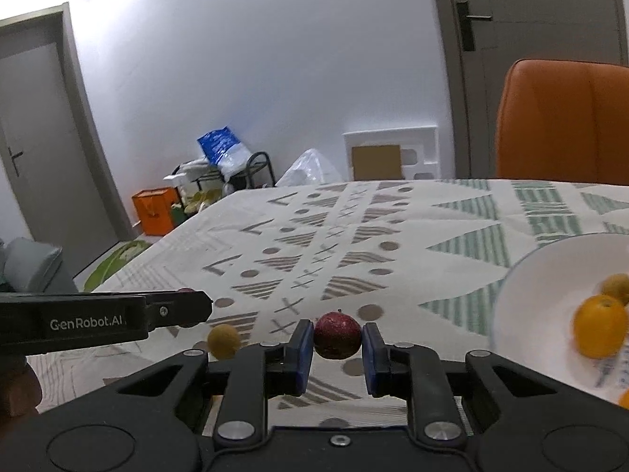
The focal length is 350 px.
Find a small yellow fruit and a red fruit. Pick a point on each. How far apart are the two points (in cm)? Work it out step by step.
Small yellow fruit: at (223, 340), depth ≈ 23.1 cm
Red fruit: at (338, 335), depth ≈ 12.2 cm
Difference in the image plane ≈ 8.8 cm
Depth difference = 23.1 − 12.2 = 10.9 cm
Straight-line distance = √(difference in the image plane² + depth difference²) = √(8.8² + 10.9²) = 14.0 cm
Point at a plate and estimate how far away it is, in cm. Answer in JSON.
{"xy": [562, 259], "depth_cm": 21.6}
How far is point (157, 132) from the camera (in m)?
2.130
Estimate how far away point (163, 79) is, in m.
1.900
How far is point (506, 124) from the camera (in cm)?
54.3
